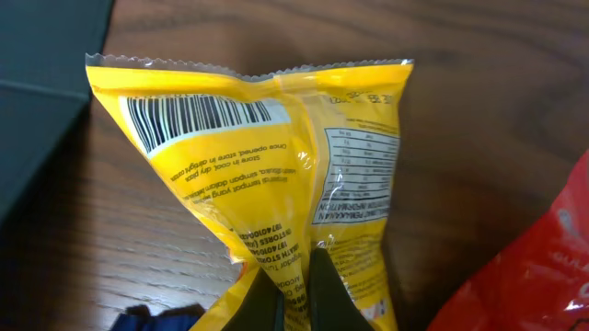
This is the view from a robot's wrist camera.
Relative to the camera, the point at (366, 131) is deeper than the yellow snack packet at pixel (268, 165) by 1.1 inches.
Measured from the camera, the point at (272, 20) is 6.0 inches away.
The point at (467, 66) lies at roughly 5.9 inches from the camera.
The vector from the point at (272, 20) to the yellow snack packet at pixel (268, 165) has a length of 3.9 inches.
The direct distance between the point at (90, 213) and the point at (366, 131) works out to 5.3 inches.
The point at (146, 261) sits 5.5 inches from the camera.
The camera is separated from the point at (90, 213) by 5.6 inches.
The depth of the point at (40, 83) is 5.7 inches.
